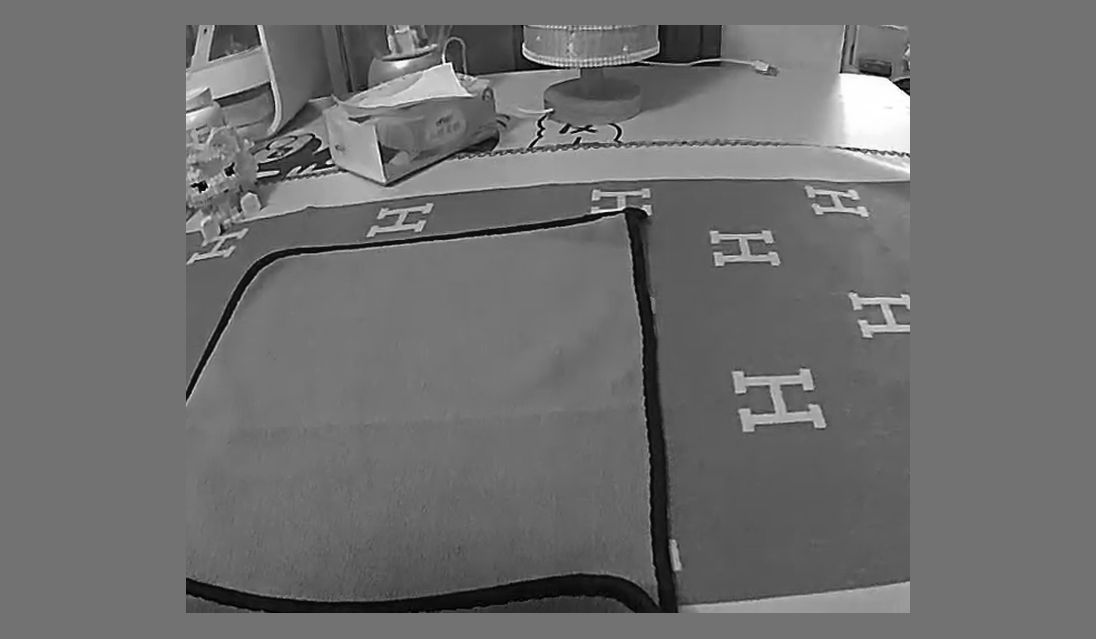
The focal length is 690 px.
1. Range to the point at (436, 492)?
12.6 inches
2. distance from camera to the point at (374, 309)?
17.2 inches
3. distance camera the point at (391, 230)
20.8 inches
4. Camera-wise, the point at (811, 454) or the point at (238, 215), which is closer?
the point at (811, 454)
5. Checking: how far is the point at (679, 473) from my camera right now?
12.5 inches
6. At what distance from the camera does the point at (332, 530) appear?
12.0 inches
